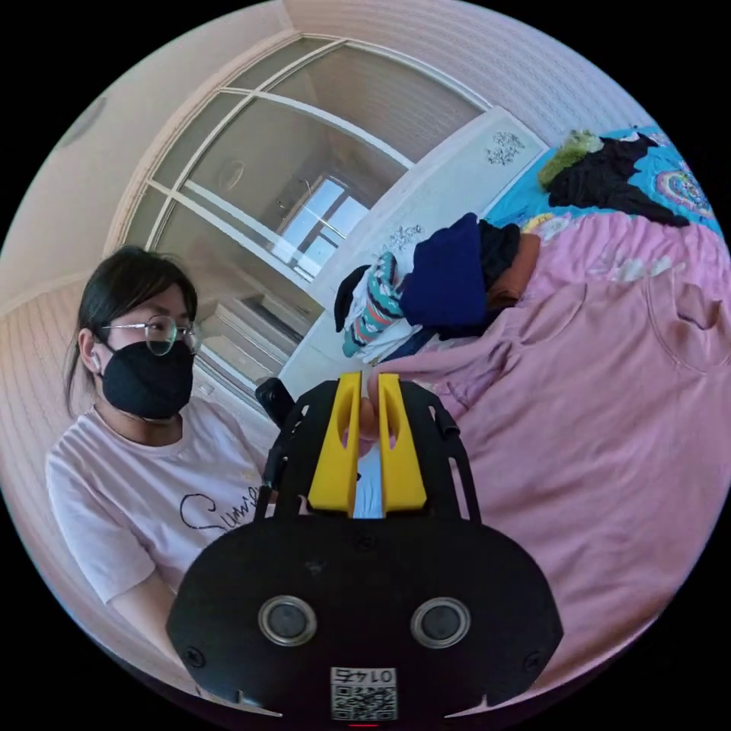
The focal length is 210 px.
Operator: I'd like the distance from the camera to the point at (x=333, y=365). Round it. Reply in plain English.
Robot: The depth of the point at (x=333, y=365) is 156 cm.
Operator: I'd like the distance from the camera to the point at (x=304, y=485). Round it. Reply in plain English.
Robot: The depth of the point at (x=304, y=485) is 6 cm.
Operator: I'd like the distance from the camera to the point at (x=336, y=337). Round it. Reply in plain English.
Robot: The depth of the point at (x=336, y=337) is 146 cm.
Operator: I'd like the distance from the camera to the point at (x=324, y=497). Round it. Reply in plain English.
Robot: The depth of the point at (x=324, y=497) is 6 cm.
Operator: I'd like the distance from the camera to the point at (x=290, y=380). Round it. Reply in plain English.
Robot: The depth of the point at (x=290, y=380) is 163 cm.
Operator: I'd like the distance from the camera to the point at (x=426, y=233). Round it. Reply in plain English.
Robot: The depth of the point at (x=426, y=233) is 101 cm.
